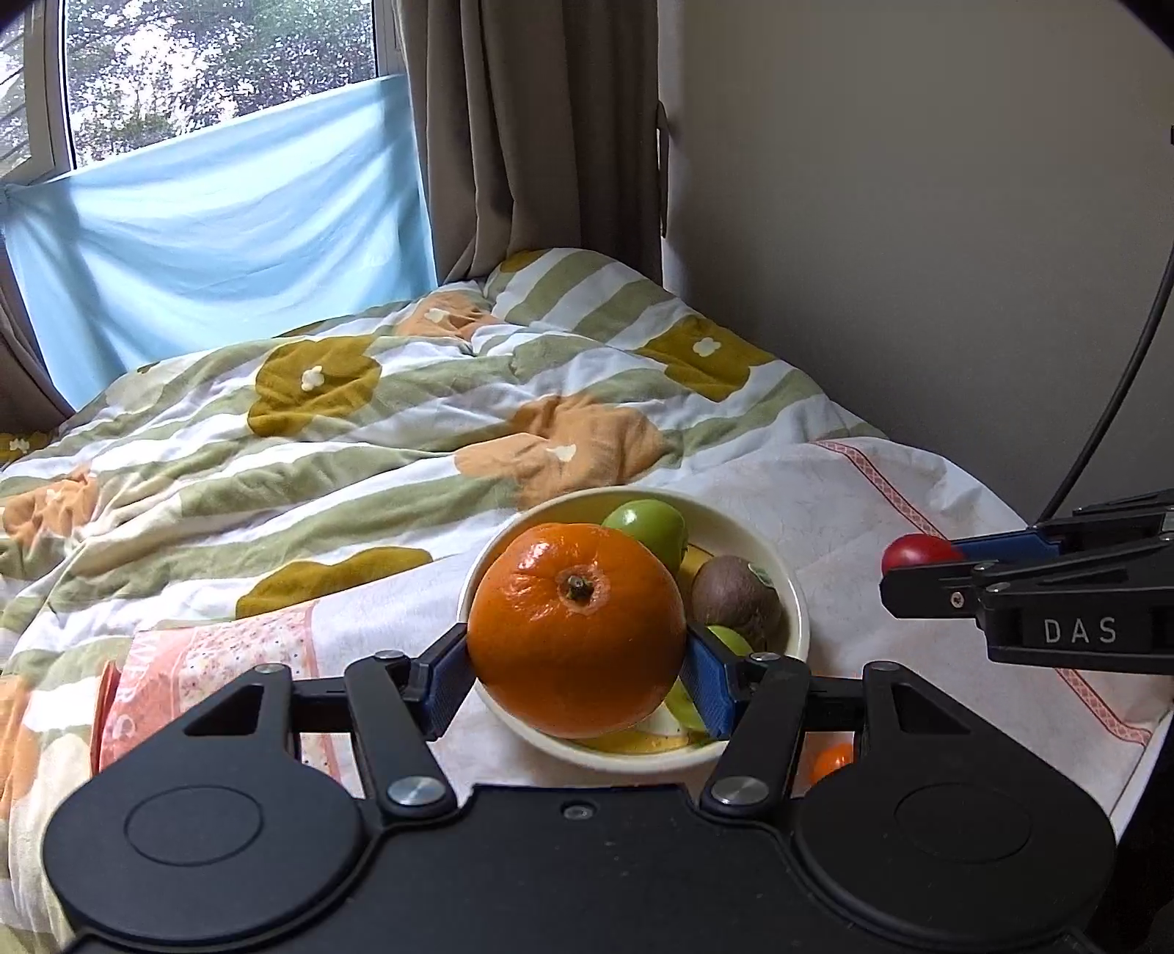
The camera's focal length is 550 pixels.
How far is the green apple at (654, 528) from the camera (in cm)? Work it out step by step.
Real size ≈ 4.7 cm
Edge pixels: (622, 505), (685, 549)
Size in pixels = sqrt((685 - 622)^2 + (549 - 505)^2) = 77 px
Distance from the camera = focal length * real size / size in pixels = 550 * 4.7 / 77 = 33.6 cm
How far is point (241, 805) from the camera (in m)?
0.051
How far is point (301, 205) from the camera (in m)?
1.112
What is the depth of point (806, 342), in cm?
107.3
